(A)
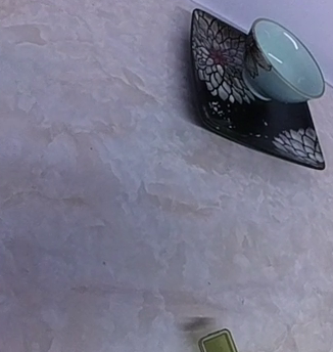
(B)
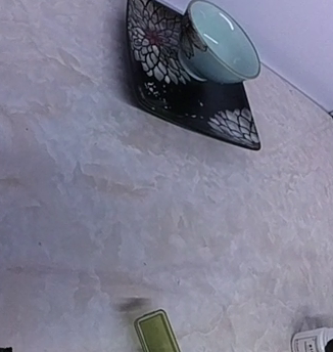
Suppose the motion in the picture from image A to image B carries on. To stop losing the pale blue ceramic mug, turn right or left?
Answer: left
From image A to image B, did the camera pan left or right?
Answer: right
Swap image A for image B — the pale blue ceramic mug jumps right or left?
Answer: left
